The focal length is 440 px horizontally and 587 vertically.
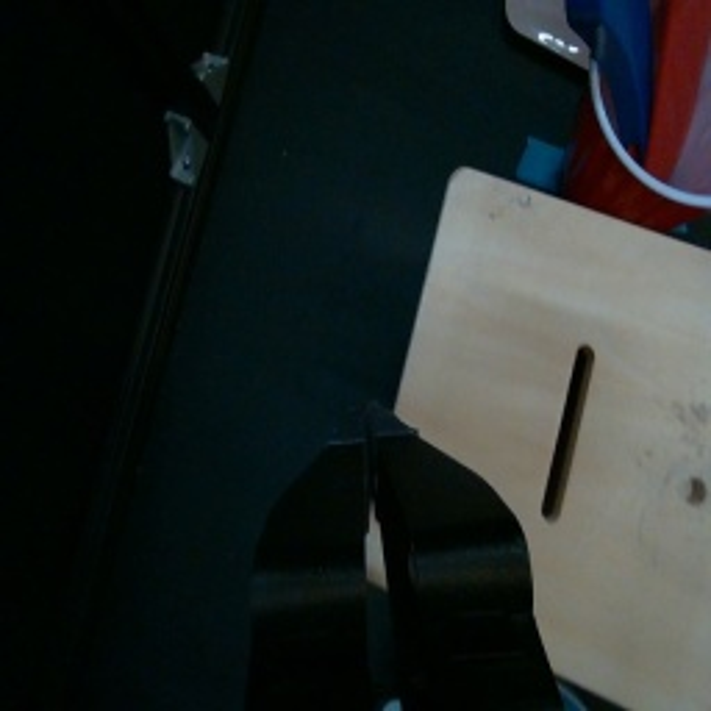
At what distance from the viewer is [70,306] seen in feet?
1.121

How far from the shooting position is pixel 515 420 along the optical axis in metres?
0.217

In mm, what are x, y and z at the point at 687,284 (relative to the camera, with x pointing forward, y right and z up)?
(219, 170, 27)

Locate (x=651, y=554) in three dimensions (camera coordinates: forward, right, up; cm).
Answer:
(20.4, 14.1, -7.1)

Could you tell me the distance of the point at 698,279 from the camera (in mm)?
219

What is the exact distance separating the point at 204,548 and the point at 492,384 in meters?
0.292

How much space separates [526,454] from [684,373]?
85 mm

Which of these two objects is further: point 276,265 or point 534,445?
point 276,265

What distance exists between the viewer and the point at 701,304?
0.217 metres

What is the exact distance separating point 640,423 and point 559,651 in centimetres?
9.2

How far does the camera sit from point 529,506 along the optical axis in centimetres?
21.1

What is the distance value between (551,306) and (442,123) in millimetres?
245

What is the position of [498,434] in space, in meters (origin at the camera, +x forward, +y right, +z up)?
(0.217, 0.071, -0.029)

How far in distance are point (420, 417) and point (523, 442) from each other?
0.051 metres

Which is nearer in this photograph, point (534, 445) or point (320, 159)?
point (534, 445)

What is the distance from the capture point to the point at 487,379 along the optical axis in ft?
0.725

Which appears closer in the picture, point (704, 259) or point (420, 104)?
point (704, 259)

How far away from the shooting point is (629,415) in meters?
0.214

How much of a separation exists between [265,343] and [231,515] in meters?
0.121

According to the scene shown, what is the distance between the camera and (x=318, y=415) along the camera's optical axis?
38.9cm

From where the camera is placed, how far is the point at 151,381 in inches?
16.17
